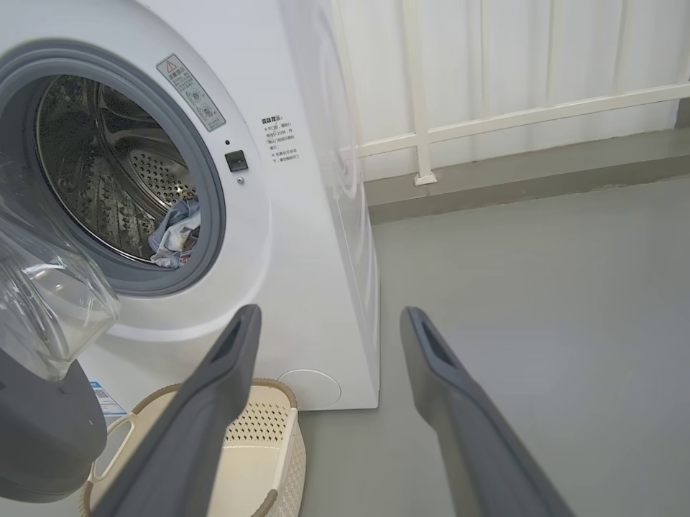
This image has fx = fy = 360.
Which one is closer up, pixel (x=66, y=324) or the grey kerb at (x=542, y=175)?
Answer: Pixel (x=66, y=324)
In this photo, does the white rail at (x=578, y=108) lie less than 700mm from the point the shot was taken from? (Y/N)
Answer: N
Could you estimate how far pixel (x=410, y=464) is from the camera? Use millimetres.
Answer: 498mm
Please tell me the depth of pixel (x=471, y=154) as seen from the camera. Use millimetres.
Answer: 1201mm
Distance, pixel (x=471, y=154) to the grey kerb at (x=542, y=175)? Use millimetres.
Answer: 241mm
